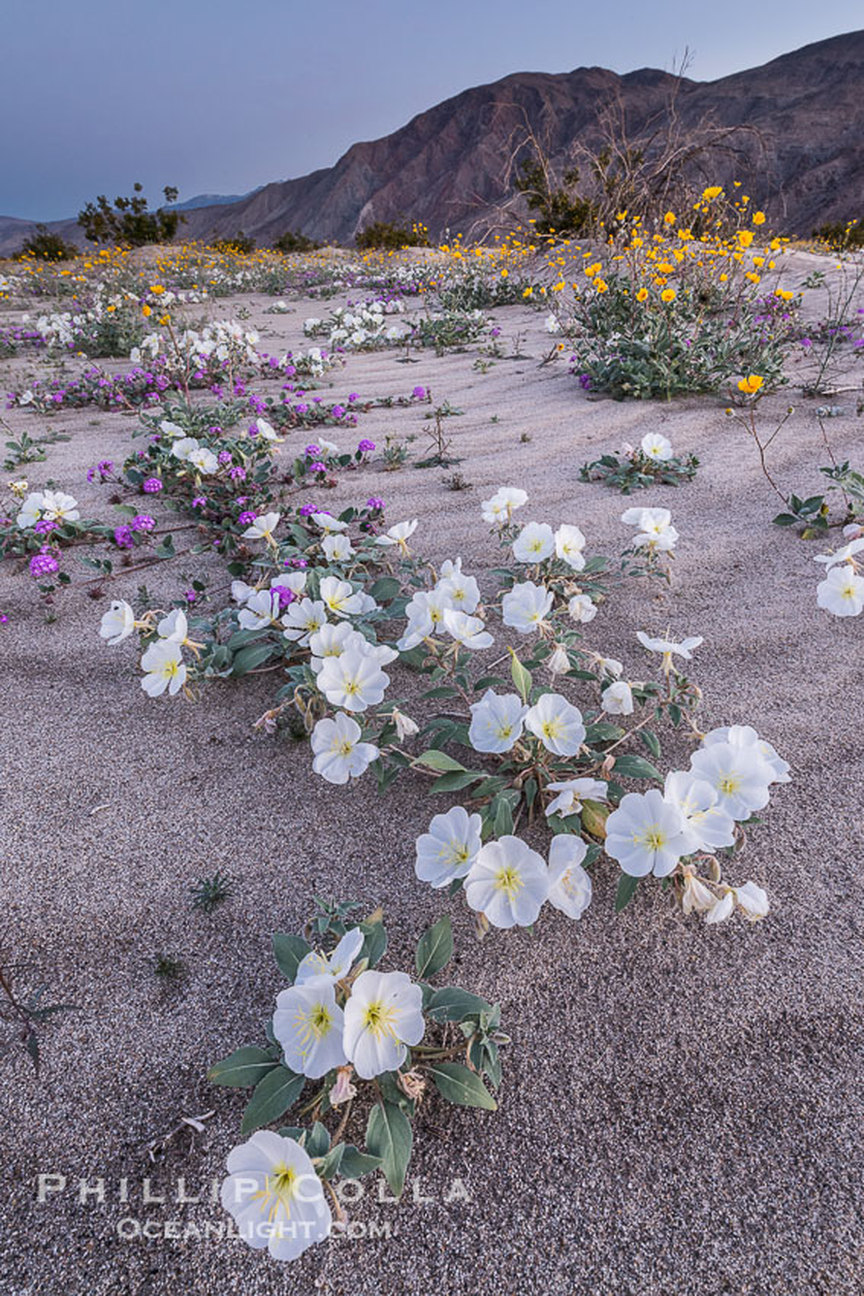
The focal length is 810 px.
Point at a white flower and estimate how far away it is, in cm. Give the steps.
Pixel: (276, 1196)
Edge pixels: (249, 1139), (300, 1254)
Size in pixels = sqrt((300 - 249)**2 + (1254 - 1139)**2) = 126 px
Real size ~ 6.9 cm
Distance from the camera = focal length * real size / size in pixels = 810 * 6.9 / 126 = 44.4 cm
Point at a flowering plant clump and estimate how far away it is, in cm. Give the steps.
Pixel: (348, 1075)
Edge pixels: (250, 1243), (439, 920)
Size in pixels = sqrt((439 - 250)**2 + (1243 - 920)**2) = 374 px
Real size ~ 23.5 cm
Distance from the camera = focal length * real size / size in pixels = 810 * 23.5 / 374 = 50.9 cm
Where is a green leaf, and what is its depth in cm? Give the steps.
Pixel: (390, 1142)
Edge pixels: (384, 1103), (400, 1196)
Size in pixels = sqrt((400 - 384)**2 + (1196 - 1103)**2) = 94 px
Real size ~ 6.0 cm
Distance from the camera = focal length * real size / size in pixels = 810 * 6.0 / 94 = 51.7 cm
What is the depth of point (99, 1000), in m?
0.648
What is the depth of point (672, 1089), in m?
0.575
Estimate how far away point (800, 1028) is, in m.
0.604
